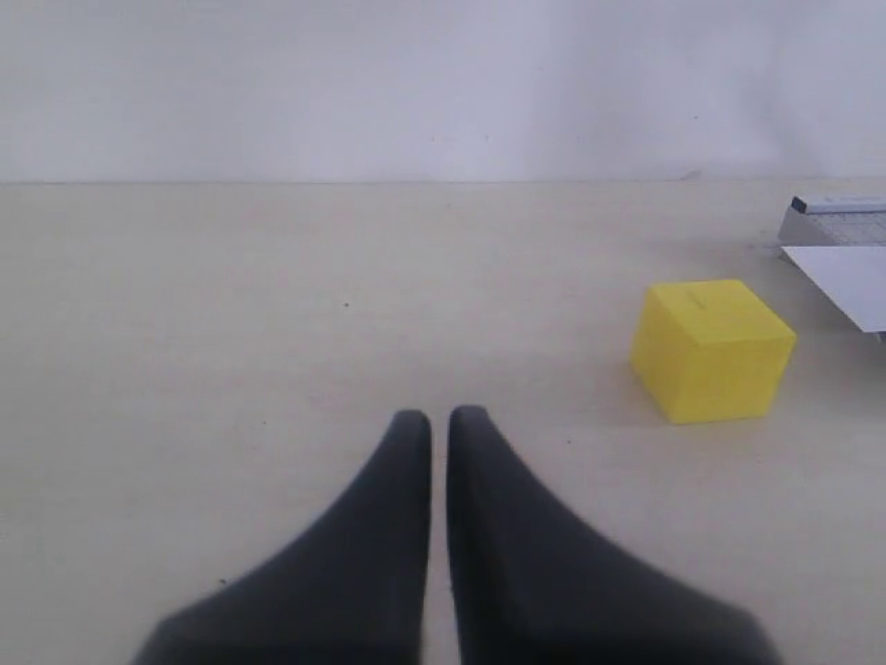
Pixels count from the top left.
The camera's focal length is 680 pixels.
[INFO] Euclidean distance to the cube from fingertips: 284 mm
